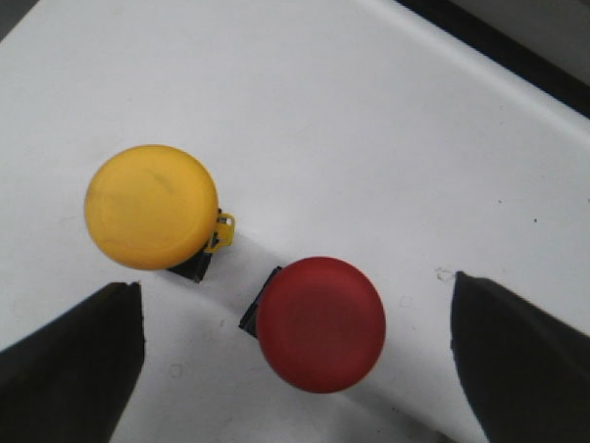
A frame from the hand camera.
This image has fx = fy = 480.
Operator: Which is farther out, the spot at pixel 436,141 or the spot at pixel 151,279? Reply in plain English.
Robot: It's the spot at pixel 436,141.
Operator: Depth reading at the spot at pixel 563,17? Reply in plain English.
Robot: I'd say 21.9 centimeters.
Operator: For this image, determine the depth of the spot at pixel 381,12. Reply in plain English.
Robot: That's 25.4 centimeters.
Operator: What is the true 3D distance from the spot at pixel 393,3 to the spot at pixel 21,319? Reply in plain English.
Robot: That's roughly 23.5 centimeters.
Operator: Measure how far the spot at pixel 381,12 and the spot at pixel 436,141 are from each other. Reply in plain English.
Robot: The distance is about 7.7 centimeters.
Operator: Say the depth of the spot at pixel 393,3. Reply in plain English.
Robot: The spot at pixel 393,3 sits about 25.7 centimeters away.
